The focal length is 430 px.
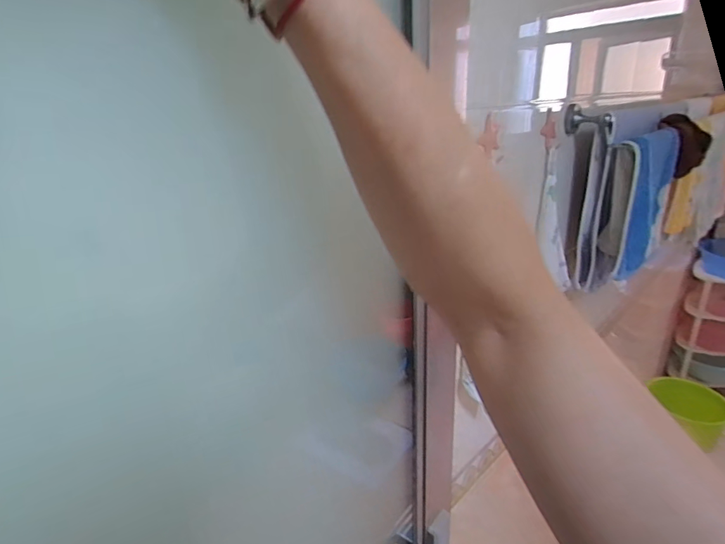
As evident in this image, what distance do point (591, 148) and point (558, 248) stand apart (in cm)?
18.2

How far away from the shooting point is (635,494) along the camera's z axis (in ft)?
0.661

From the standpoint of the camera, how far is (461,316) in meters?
0.253

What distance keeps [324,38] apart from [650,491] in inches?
9.72

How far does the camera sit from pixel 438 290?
0.822 ft

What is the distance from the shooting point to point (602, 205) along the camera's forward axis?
0.783 metres

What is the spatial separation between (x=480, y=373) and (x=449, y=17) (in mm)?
297

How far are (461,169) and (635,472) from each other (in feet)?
0.545

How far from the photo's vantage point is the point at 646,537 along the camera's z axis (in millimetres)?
195

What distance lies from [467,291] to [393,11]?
22.0 centimetres

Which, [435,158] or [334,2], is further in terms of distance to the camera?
[435,158]

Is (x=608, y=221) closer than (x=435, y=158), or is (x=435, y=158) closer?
(x=435, y=158)

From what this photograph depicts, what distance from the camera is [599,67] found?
213.0 cm

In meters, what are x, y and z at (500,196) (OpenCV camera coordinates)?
(0.073, -0.039, 0.228)

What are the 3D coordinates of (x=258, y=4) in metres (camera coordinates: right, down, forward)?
(-0.042, -0.108, 0.175)

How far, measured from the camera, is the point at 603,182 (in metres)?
0.760

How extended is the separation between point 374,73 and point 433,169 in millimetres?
51

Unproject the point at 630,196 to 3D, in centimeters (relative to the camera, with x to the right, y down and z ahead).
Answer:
(45.0, -12.6, 72.9)

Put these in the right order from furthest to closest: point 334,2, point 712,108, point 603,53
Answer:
point 603,53
point 712,108
point 334,2

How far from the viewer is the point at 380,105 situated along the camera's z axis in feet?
0.649

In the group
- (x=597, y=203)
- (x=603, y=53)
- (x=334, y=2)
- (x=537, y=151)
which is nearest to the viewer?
(x=334, y=2)

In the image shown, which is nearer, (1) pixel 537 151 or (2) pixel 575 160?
(1) pixel 537 151

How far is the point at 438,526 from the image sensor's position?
0.537 meters
